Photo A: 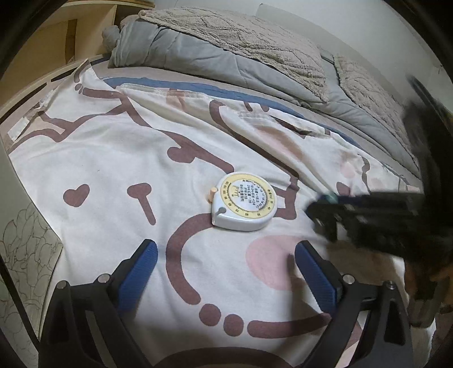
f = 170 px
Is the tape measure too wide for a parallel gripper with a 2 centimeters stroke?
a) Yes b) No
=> a
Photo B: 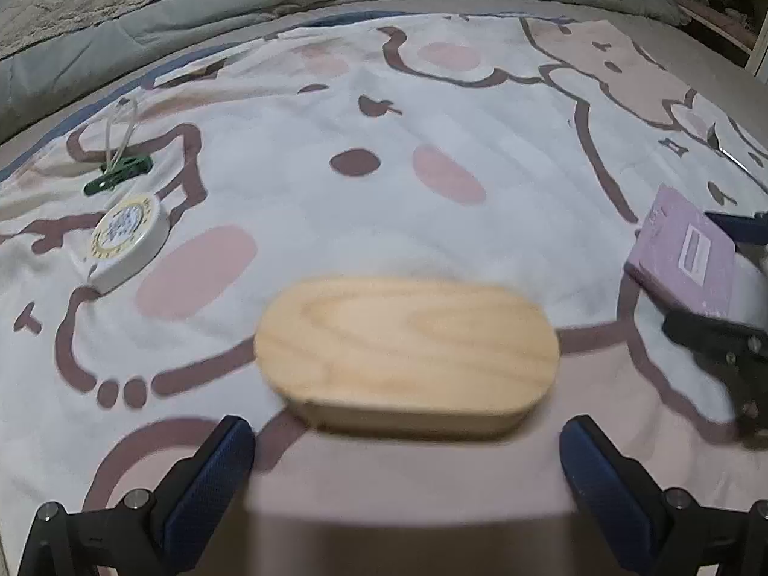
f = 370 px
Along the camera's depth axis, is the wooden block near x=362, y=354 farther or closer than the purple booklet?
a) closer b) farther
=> a
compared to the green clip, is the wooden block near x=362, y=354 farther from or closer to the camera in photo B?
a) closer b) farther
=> a
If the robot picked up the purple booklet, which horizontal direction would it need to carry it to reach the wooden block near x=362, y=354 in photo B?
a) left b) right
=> a
